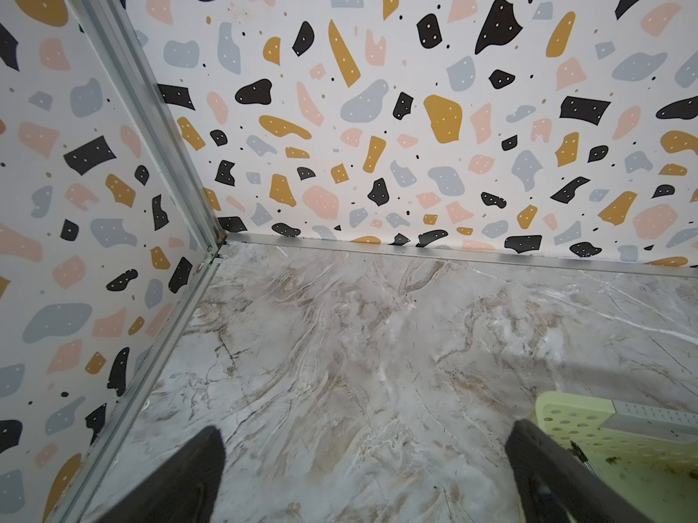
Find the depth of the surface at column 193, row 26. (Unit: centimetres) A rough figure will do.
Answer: 33 centimetres
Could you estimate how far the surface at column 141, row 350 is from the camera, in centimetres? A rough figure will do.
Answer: 42 centimetres
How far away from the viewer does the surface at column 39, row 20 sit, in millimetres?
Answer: 286 millimetres
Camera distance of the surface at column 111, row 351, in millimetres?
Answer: 375 millimetres
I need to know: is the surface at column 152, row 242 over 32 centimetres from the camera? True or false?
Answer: true
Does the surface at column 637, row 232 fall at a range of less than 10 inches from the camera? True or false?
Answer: false
